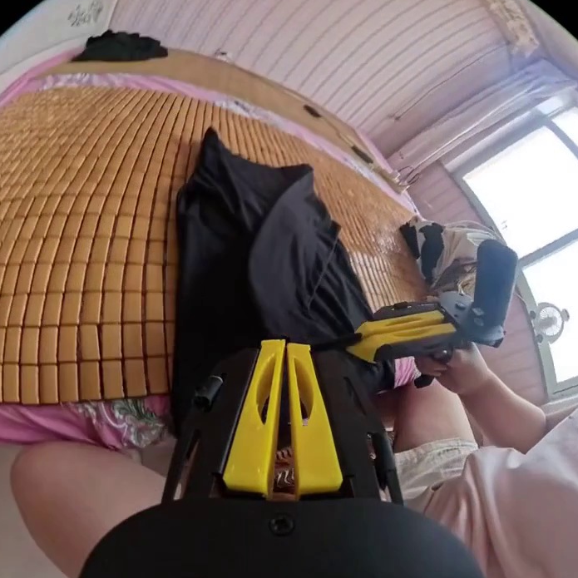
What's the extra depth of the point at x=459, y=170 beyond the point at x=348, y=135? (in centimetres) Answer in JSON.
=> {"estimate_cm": 30.4}
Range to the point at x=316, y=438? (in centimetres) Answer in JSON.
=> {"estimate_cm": 6.4}
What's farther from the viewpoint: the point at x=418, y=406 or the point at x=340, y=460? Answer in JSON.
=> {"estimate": "point at x=418, y=406"}
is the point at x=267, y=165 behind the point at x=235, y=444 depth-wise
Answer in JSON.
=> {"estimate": true}
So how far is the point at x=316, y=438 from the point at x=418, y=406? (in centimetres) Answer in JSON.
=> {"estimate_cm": 50.2}
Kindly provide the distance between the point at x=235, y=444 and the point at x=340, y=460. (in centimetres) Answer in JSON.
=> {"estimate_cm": 3.4}
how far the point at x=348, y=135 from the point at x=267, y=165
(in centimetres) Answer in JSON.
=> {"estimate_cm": 117.8}
